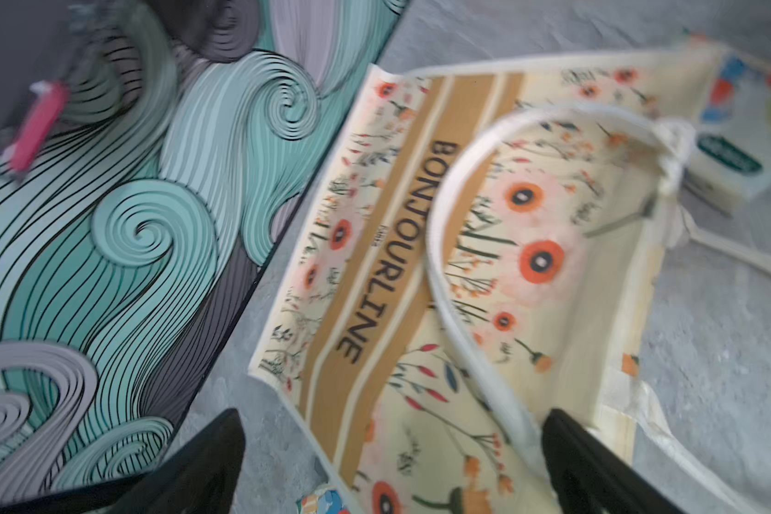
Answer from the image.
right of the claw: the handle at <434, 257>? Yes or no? Yes
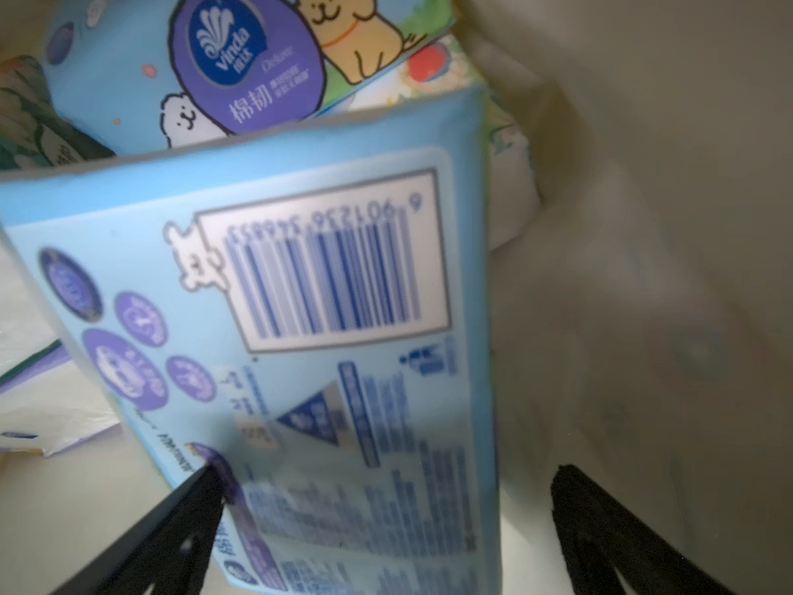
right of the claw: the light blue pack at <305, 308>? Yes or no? No
